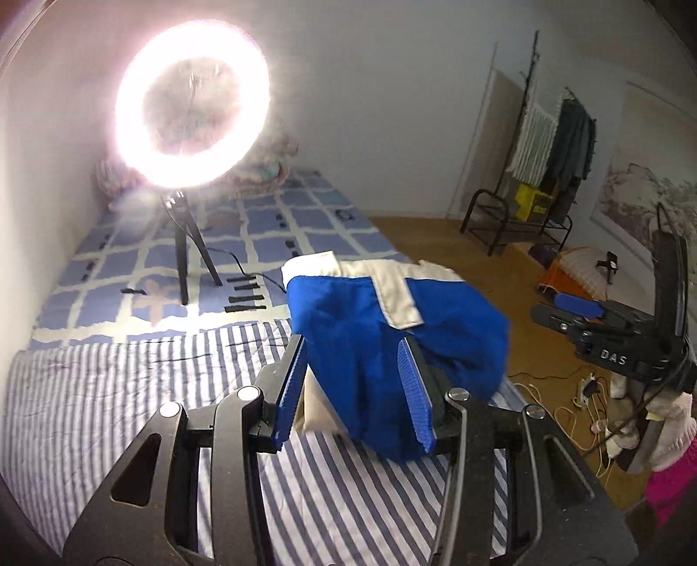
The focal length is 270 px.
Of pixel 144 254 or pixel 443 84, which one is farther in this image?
pixel 443 84

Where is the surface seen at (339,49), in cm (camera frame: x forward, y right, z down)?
(101.0, -5.1, -118.0)

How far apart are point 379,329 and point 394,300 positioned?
0.071m

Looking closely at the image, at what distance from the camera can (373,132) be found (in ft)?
4.596

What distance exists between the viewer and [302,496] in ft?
0.773

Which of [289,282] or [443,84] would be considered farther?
[443,84]

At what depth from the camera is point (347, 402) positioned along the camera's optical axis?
0.259 meters

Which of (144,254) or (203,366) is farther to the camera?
(144,254)

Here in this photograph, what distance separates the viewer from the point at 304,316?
300 millimetres

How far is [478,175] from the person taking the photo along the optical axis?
1904 mm

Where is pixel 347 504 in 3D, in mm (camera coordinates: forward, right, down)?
(232, -2, 269)

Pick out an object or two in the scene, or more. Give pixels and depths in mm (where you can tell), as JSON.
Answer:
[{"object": "checked bedspread", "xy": [305, 227], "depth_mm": 808}, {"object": "striped sheet", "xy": [109, 405]}]

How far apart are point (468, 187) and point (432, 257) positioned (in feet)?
2.880

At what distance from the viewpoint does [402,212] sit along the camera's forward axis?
73.29 inches

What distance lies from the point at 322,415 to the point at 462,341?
0.690 feet

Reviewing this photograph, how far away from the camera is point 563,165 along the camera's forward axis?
1.449 meters

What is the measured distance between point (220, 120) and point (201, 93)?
0.063 m

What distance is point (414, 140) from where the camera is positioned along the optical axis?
5.023 feet
